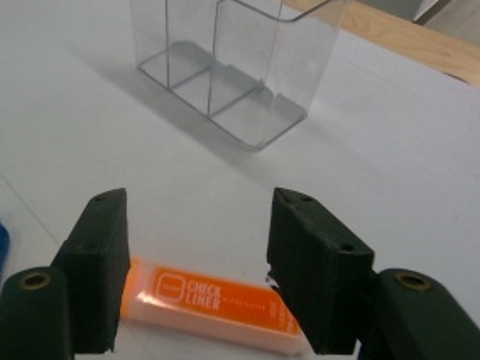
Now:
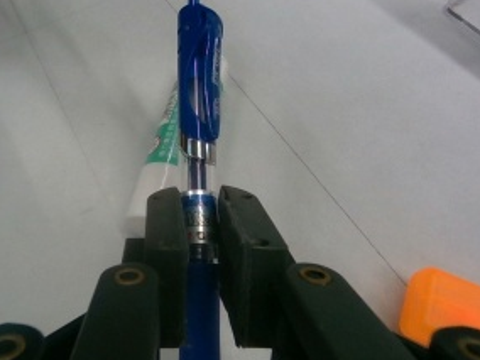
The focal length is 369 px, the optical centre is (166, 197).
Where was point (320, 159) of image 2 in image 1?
[29, 186]
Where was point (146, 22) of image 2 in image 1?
out of view
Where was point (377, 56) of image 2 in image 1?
[85, 105]
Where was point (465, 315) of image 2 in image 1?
hidden
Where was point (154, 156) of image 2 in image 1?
out of view
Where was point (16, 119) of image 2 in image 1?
out of view
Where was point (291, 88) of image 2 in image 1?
[16, 137]
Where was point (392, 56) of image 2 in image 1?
[96, 103]
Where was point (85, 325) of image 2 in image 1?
on the gripper
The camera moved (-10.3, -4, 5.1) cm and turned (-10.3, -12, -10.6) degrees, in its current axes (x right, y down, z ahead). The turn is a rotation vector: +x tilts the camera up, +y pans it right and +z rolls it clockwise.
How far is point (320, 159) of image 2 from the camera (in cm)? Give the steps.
In image 1: (29, 186)
Lens distortion: small
With the camera's turn undone = (29, 186) rotated by (10.3, 12, 10.6) degrees = (119, 103)
Disparity in x = 119 - 320 = -201 px
Pixels from centre = 119 - 166 = -47 px
Depth = (focal length · move right - pixels from centre · move ahead) / disparity = (369 · (-10.3) - (-47) · 5.1) / (-201) = (-3800.7 - (-239.7)) / (-201) = -3561 / (-201) = 17.7 cm
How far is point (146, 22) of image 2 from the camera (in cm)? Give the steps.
In image 1: out of view, so can't triangulate
Estimated depth ≈ 23.4 cm
